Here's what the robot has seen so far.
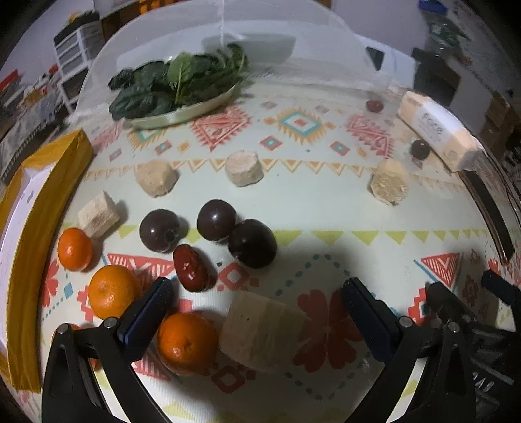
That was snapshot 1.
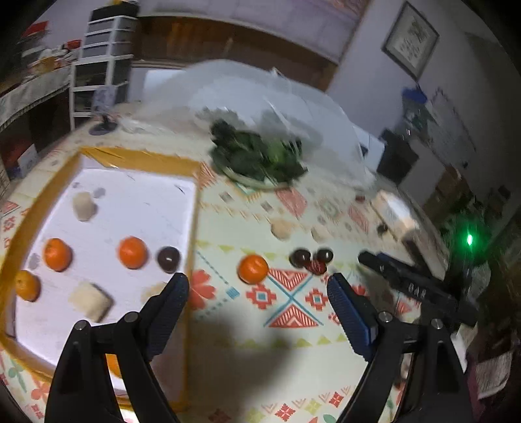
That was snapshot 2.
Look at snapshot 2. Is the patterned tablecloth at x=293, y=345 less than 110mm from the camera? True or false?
False
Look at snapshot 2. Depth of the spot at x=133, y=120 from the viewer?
369mm
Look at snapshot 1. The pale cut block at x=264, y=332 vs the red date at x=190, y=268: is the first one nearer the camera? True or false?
True
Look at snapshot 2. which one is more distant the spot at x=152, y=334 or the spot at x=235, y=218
The spot at x=235, y=218
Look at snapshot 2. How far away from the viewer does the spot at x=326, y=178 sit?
509mm
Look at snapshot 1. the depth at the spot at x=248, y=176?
146mm
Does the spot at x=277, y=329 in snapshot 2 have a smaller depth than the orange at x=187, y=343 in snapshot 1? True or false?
False
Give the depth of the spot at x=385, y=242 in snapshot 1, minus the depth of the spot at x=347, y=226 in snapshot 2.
-265mm
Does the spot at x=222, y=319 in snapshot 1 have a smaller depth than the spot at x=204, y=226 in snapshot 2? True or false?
True
